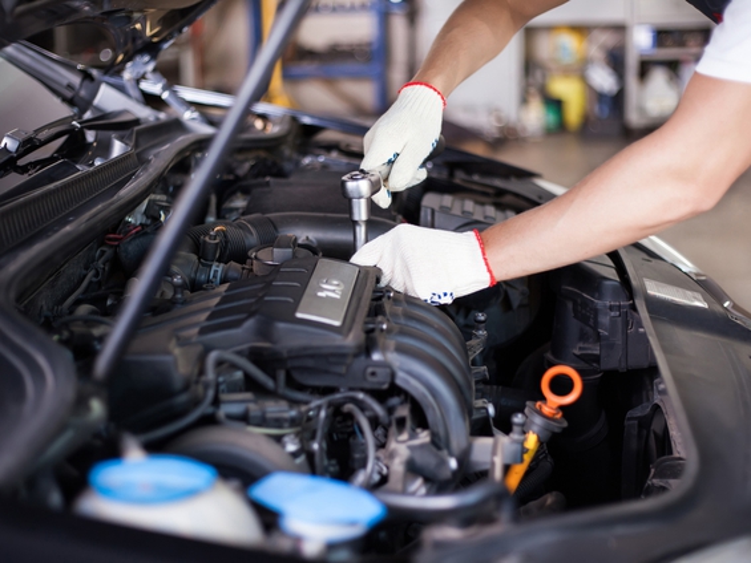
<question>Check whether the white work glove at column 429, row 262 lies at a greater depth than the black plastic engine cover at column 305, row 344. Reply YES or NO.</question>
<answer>YES</answer>
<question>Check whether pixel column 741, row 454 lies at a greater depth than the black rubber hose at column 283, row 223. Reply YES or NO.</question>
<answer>NO</answer>
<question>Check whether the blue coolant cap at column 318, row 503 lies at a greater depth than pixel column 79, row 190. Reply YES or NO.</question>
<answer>NO</answer>
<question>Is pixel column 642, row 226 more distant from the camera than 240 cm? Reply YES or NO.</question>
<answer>NO</answer>
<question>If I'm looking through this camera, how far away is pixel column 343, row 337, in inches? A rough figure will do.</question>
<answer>approximately 52 in</answer>
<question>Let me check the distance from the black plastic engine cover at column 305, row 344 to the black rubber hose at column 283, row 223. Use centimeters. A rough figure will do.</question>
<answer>approximately 52 cm</answer>
